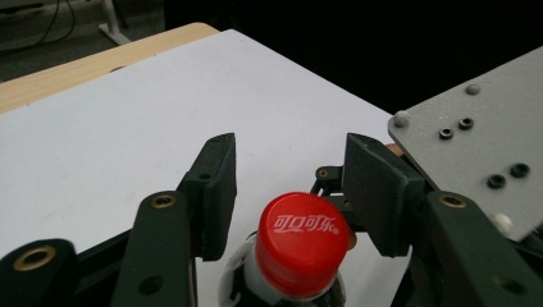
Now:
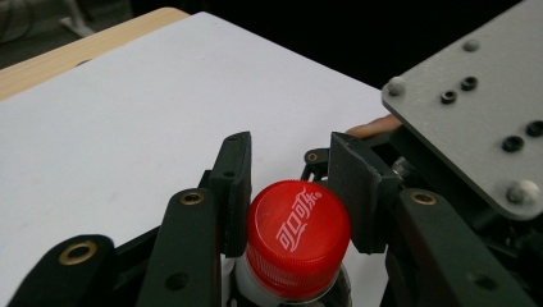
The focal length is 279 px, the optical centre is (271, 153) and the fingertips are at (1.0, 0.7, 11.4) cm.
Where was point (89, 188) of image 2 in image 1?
[110, 186]
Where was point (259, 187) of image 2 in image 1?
[271, 197]
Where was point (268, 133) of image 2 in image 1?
[282, 149]
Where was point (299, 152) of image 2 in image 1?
[311, 168]
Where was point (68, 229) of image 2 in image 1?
[88, 223]
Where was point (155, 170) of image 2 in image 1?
[173, 176]
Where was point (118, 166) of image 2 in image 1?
[139, 169]
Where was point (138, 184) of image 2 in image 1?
[156, 187]
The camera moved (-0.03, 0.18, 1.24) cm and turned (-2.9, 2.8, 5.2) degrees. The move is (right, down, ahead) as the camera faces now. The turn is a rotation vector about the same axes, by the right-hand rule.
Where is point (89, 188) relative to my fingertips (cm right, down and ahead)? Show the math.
In image 1: (110, 186)
Lens distortion: small
Corrected for the turn = (110, 186) rotated by (2.9, -2.8, -5.2) degrees = (96, 188)
Parallax in x = 96 − 89 = 7 px, too small to triangulate
Depth ≈ 29.0 cm
Right of the camera ≈ -19.2 cm
Down from the camera ≈ 3.7 cm
Offset = (right, down, depth) − fingertips = (-19.2, 3.7, 29.0) − (1.0, 0.7, 11.4) = (-20.2, 3.0, 17.6) cm
Between the fingers? no
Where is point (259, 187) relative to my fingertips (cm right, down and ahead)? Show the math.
In image 1: (271, 197)
Lens distortion: small
Corrected for the turn = (271, 197) rotated by (2.9, -2.8, -5.2) degrees = (261, 183)
Parallax in y = 183 − 187 = -4 px, too small to triangulate
Depth ≈ 32.2 cm
Right of the camera = (x − centre x) × depth ÷ focal length = (259 − 271) × 32.2 ÷ 279 = -1.4 cm
Down from the camera = (y − centre y) × depth ÷ focal length = (187 − 153) × 32.2 ÷ 279 = 3.9 cm
Offset = (right, down, depth) − fingertips = (-1.4, 3.9, 32.2) − (1.0, 0.7, 11.4) = (-2.4, 3.2, 20.8) cm
Between the fingers? no
